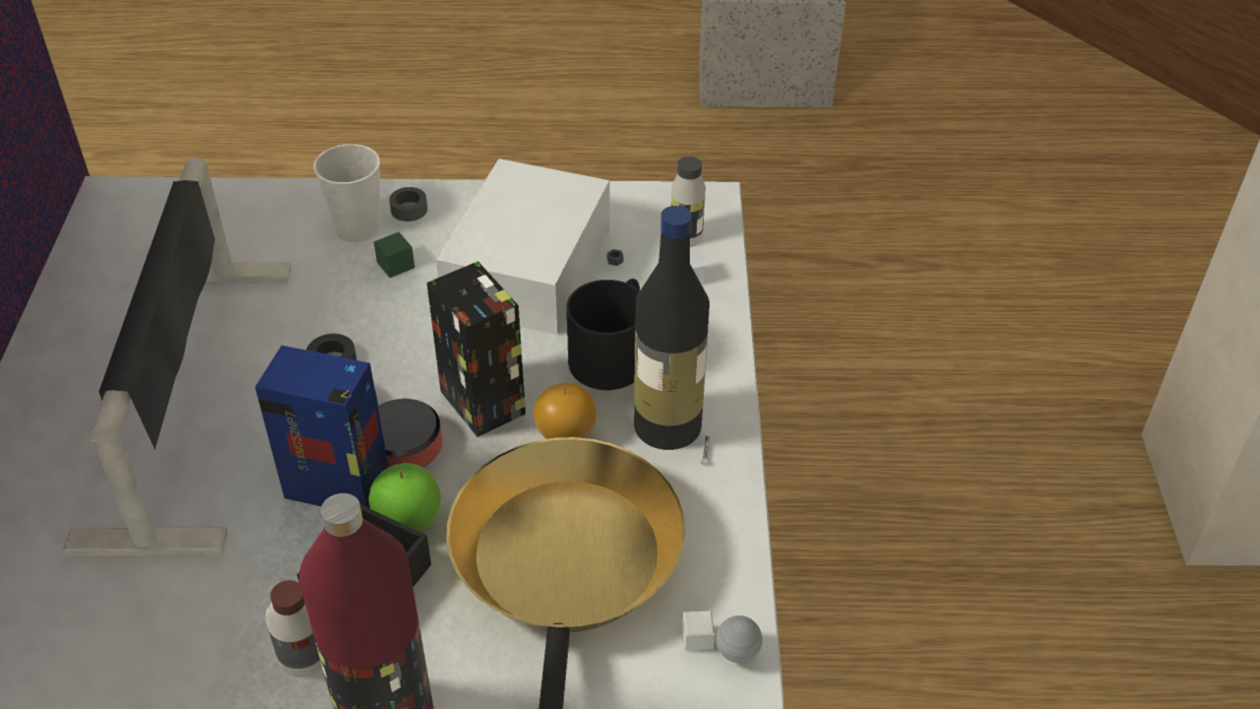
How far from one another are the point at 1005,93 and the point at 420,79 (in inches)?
61.09

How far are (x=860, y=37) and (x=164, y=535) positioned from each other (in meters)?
2.88

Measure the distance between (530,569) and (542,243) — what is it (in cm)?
42.6

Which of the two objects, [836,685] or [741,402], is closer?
[741,402]

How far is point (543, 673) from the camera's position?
1.27 metres

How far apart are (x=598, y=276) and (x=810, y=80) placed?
1.98 meters

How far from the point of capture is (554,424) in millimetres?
1492

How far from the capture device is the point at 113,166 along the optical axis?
341.9 centimetres

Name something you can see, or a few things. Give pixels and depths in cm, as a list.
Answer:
- box (533, 236): 166.0 cm

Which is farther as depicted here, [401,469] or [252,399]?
[252,399]

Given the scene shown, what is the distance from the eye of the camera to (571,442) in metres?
1.48

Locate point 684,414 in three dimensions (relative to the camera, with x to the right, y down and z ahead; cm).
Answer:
(5.9, 6.4, 149.3)

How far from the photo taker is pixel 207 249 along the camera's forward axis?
5.201 ft

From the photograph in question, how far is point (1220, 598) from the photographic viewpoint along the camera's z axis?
8.318 ft

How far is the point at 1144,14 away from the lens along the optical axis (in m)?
3.66

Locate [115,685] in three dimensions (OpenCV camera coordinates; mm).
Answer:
(-487, 314, 1315)

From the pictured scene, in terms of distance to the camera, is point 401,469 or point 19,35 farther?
point 19,35

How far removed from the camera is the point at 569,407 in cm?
149.2
